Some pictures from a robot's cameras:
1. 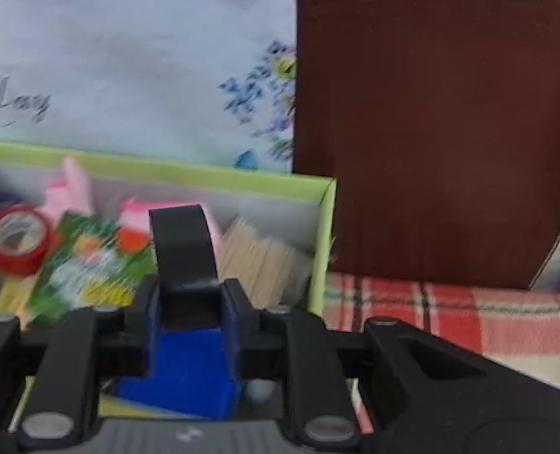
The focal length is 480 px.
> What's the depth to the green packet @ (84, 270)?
23.3 cm
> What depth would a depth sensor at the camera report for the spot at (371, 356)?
9.1 cm
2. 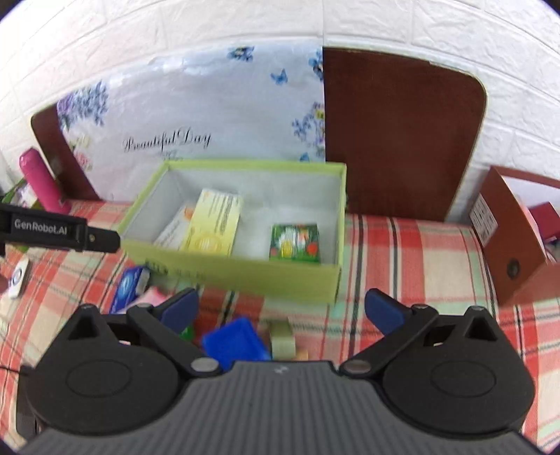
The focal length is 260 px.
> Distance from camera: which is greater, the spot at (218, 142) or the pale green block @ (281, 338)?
the spot at (218, 142)
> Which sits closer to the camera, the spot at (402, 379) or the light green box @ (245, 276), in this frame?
the spot at (402, 379)
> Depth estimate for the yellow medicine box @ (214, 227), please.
35.2 cm
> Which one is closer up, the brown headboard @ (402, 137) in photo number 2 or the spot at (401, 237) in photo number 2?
the brown headboard @ (402, 137) in photo number 2
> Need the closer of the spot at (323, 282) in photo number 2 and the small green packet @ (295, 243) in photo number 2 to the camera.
the spot at (323, 282) in photo number 2
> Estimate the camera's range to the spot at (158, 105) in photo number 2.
30.7 cm
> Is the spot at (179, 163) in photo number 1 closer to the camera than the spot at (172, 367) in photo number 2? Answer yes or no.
no
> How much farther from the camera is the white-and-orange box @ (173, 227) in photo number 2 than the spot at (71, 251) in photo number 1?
14.1 cm
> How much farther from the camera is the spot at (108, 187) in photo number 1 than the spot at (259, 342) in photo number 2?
7.6 cm
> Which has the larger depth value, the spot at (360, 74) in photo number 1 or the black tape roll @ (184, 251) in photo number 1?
the spot at (360, 74) in photo number 1
